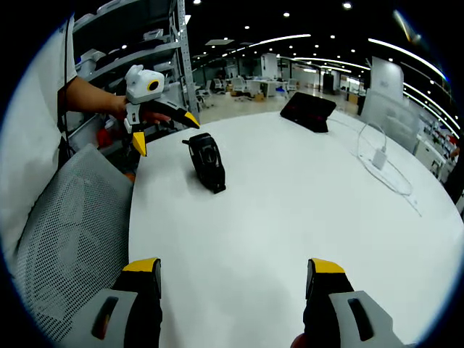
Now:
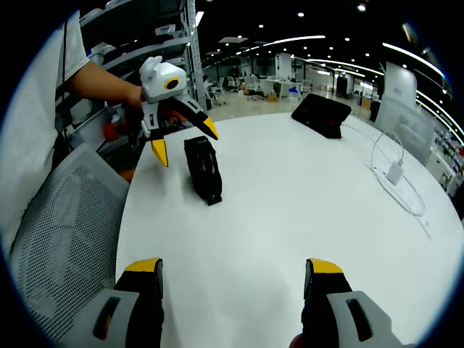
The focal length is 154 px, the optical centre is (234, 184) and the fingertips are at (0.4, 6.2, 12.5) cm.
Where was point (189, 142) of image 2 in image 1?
[193, 139]
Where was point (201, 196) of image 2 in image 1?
[206, 186]
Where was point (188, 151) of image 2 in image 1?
[192, 146]
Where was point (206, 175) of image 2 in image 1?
[210, 167]
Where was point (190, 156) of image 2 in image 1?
[195, 151]
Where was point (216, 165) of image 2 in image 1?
[219, 157]
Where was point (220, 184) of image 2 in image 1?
[223, 174]
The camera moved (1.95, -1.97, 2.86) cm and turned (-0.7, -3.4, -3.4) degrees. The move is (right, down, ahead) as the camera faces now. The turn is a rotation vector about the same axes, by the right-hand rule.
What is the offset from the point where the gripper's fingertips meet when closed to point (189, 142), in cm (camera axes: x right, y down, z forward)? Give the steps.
Match in image 1: (193, 139)
Lens distortion: small
With the camera's turn undone = (193, 139) rotated by (0.7, 3.4, 3.4) degrees = (205, 136)
Disparity in x = 205 - 189 = 16 px
Pixels from centre = 205 - 234 = -29 px
Depth = (focal length * move right - pixels from centre * move ahead) / disparity = (154 * 1.95 - (-29) * 2.86) / 16 = (300.3 - (-82.94)) / 16 = 383.24 / 16 = 24.0 cm
Right of the camera ≈ -7.3 cm
Down from the camera ≈ -6.9 cm
Offset = (right, down, depth) - fingertips = (-7.3, -6.9, 24.0) - (0.4, 6.2, 12.5) = (-7.7, -13.1, 11.5) cm
Between the fingers? no
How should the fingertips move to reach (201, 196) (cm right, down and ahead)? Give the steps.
Match in image 1: (206, 186)
Lens distortion: small
With the camera's turn undone = (206, 186) rotated by (0.7, 3.4, 3.4) degrees = (215, 183)
Disparity in x = 215 - 201 = 14 px
Pixels from centre = 215 - 234 = -19 px
Depth = (focal length * move right - pixels from centre * move ahead) / disparity = (154 * 1.95 - (-19) * 2.86) / 14 = (300.3 - (-54.34)) / 14 = 354.64 / 14 = 25.3 cm
Right of the camera = (x - centre x) * depth / focal length = (201 - 234) * 25.3 / 154 = -5.4 cm
Down from the camera = (y - centre y) * depth / focal length = (196 - 184) * 25.3 / 154 = 2.0 cm
Offset = (right, down, depth) - fingertips = (-5.4, 2.0, 25.3) - (0.4, 6.2, 12.5) = (-5.8, -4.2, 12.8) cm
Between the fingers? no
